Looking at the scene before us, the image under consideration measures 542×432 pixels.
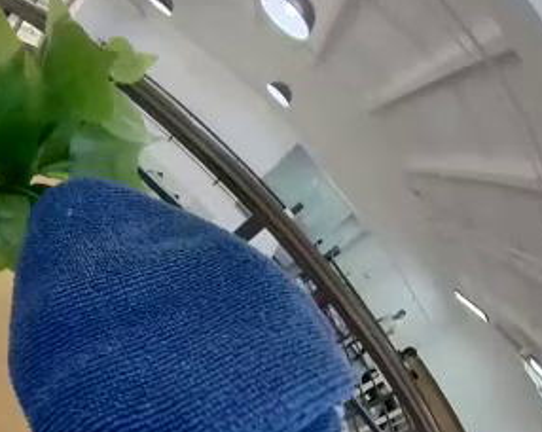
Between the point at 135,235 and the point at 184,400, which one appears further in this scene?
the point at 135,235

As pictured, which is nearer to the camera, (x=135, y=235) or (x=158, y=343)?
(x=158, y=343)

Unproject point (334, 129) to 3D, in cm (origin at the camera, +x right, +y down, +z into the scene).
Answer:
(108.0, -143.4, 516.8)

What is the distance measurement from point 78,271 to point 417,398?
1386mm

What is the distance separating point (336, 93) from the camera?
500.0 cm

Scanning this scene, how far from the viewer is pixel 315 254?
3.133ft

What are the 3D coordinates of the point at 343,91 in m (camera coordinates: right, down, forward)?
(1.238, -2.010, 4.978)

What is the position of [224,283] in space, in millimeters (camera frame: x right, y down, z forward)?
(-12, 18, 75)

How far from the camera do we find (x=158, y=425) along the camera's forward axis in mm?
45

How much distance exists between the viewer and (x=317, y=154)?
17.406 ft

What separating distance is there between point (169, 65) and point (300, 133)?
8.478ft

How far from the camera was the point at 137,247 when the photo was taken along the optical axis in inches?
2.95

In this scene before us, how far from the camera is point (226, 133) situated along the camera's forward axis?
17.419 feet

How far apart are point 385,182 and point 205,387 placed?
5.632m

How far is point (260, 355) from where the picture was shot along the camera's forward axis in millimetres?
63

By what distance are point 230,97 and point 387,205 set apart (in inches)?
127.24

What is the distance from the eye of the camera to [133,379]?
5.0cm

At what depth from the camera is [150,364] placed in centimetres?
5.4

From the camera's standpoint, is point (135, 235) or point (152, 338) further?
point (135, 235)

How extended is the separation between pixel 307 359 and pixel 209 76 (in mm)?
5680

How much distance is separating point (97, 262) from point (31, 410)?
4.4cm
